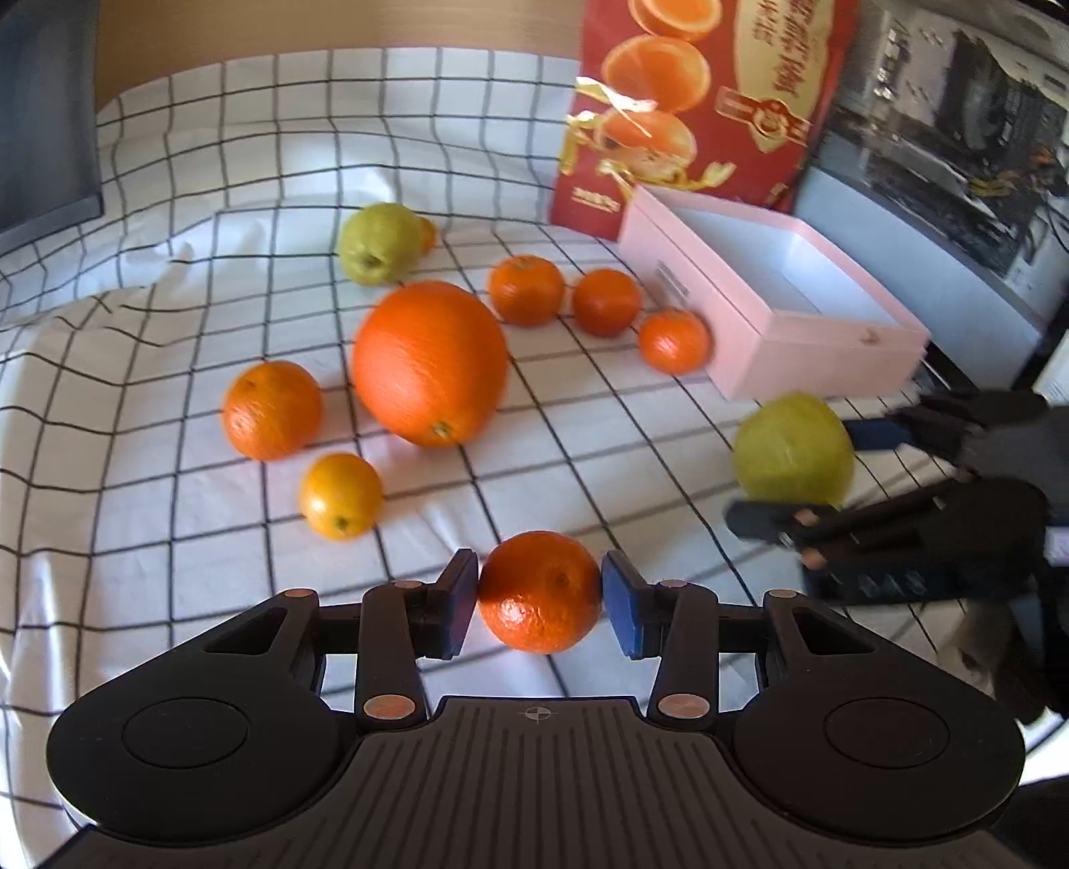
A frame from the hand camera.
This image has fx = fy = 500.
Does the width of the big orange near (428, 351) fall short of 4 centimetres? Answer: no
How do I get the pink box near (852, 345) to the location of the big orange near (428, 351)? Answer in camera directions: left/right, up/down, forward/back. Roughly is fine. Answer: left: 25 centimetres / down: 3 centimetres / back: 9 centimetres
